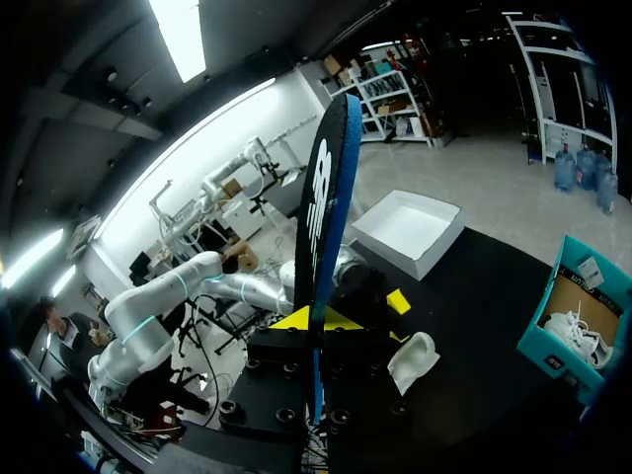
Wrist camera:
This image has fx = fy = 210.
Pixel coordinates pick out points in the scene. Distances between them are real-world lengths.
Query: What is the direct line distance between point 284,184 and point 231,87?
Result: 3.22 metres
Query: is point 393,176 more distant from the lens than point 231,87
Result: no
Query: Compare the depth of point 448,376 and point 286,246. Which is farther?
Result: point 286,246
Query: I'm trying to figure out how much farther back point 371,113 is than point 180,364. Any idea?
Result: 1.76 metres
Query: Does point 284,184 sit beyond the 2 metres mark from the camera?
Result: yes
